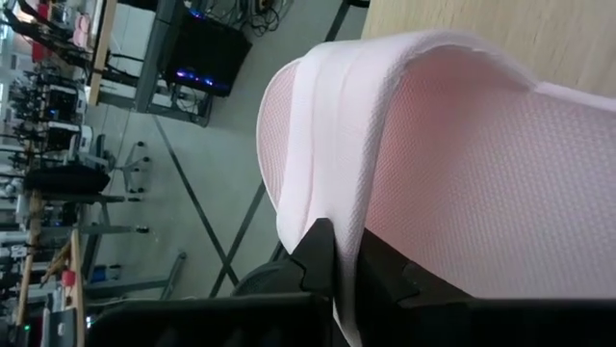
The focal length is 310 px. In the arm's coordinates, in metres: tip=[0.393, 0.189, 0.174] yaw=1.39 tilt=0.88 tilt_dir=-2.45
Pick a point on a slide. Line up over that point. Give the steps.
Slide: pixel (347, 288)
Going straight down, the gripper lands at: (410, 230)
Error right in the picture ≈ 0.014 m (measured in the arm's xy plane; from this camera angle, the point appears left of the landing spot)
Error up in the picture ≈ -0.016 m
Picture right, in the arm's axes = (cos(yaw), sin(yaw)) = (cos(1.39), sin(1.39)) = (0.180, 0.984)
Picture up, in the arm's axes = (-sin(yaw), cos(yaw)) = (-0.984, 0.180)
Move = error right × picture right + error up × picture up = 0.014 × (0.180, 0.984) + (-0.016) × (-0.984, 0.180) = (0.018, 0.011) m
Goal = tip + move = (0.393, 0.189) + (0.018, 0.011) = (0.411, 0.200) m
Length of the move = √(0.018² + 0.011²) = 0.021 m
Lined up to begin with (within 0.02 m)? 0.021 ≥ 0.02, so no
